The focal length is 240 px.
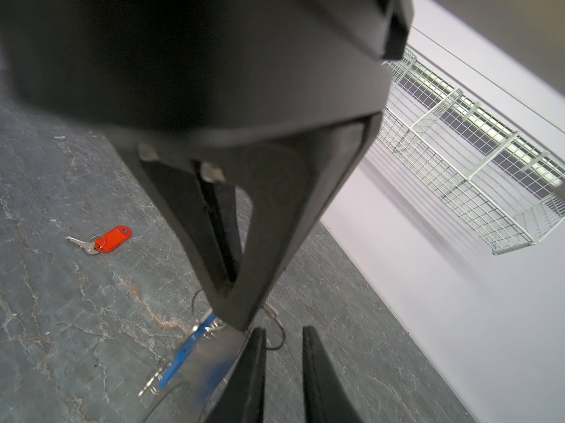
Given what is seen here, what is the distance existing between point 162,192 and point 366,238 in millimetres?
604

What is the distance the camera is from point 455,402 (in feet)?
1.613

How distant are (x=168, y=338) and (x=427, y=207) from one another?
0.538m

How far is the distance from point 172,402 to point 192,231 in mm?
271

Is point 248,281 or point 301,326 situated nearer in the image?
point 248,281

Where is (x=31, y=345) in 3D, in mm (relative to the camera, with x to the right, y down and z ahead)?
(-236, 118, 229)

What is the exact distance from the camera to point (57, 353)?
0.234 meters

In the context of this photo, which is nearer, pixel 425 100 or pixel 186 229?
pixel 186 229

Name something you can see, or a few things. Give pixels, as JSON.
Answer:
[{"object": "wire rack", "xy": [455, 157]}, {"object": "keyring", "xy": [188, 348]}]

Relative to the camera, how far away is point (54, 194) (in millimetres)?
323

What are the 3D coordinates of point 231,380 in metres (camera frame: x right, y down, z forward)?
(-0.014, 0.045, 0.069)

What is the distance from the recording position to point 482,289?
488 mm

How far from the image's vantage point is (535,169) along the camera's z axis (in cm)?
39.2

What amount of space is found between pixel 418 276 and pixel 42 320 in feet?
2.094

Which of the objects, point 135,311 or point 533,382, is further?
point 533,382

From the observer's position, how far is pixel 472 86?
1.399 feet

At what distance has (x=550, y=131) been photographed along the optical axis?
0.379 meters

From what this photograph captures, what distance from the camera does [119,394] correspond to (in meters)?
0.240
